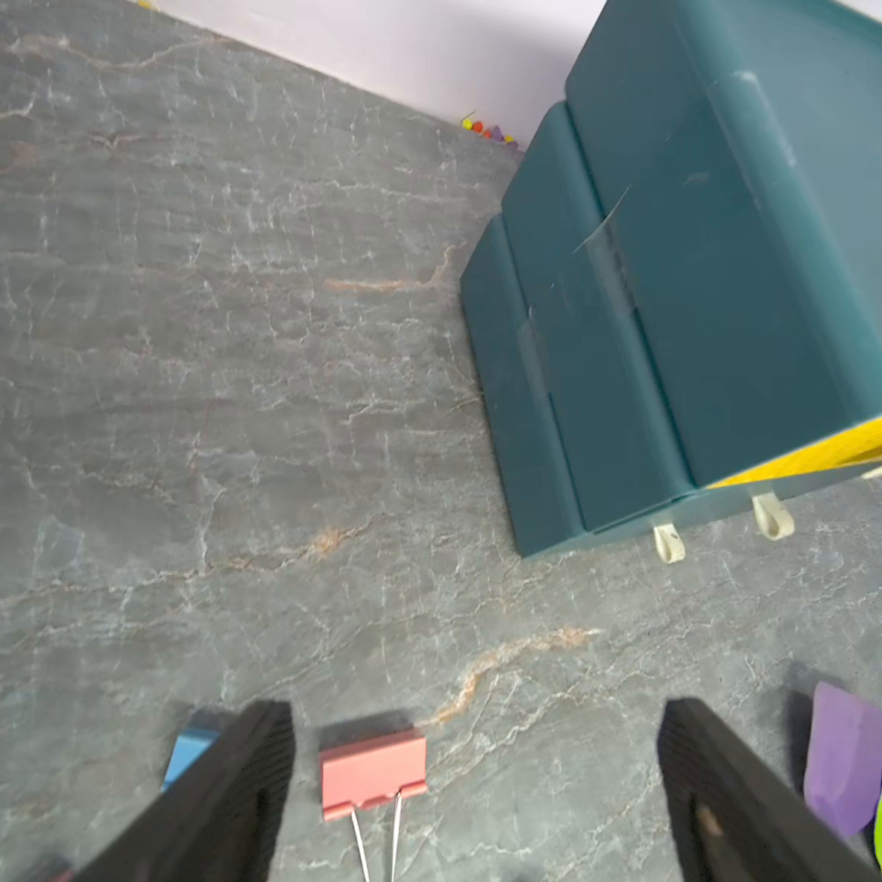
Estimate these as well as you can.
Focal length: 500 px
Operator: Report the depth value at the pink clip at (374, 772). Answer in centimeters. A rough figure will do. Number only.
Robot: 25
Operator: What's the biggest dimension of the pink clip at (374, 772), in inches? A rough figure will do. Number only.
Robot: 2
